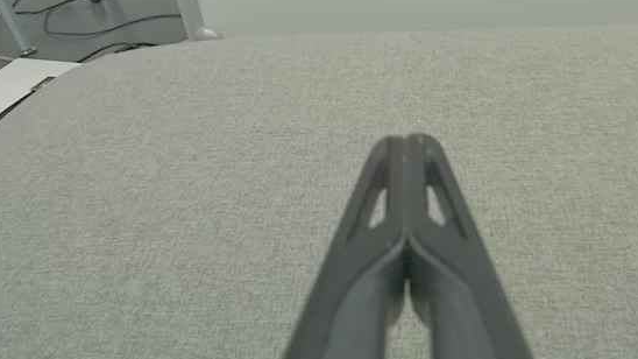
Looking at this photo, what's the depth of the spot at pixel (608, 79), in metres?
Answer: 0.355 metres.
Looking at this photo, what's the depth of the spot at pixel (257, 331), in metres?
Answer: 0.263 metres.
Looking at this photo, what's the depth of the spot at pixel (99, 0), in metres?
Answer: 1.601 metres.
